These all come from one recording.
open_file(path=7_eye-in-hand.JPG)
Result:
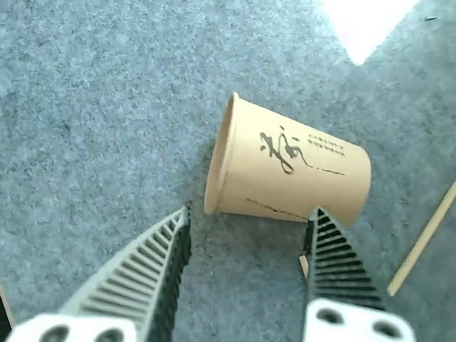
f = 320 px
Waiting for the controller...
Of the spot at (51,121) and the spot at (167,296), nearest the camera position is the spot at (167,296).
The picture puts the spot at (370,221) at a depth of 220 mm.
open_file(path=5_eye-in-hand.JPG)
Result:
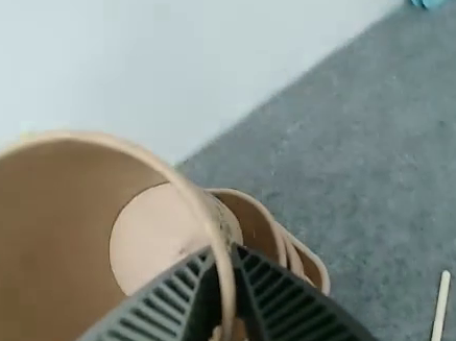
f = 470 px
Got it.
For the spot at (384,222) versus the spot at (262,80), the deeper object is the spot at (262,80).
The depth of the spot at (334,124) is 355 mm.
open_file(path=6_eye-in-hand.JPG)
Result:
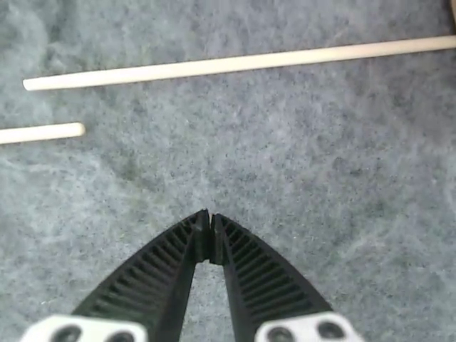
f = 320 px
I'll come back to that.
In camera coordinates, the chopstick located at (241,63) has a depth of 143 mm.
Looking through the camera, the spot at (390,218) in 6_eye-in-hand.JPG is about 156 mm away.
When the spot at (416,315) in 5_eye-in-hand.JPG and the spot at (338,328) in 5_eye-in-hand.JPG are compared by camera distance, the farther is the spot at (416,315) in 5_eye-in-hand.JPG.
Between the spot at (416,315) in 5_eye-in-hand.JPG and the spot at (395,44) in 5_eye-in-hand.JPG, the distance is 212 mm.
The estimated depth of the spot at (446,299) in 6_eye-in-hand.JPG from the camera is 162 mm.
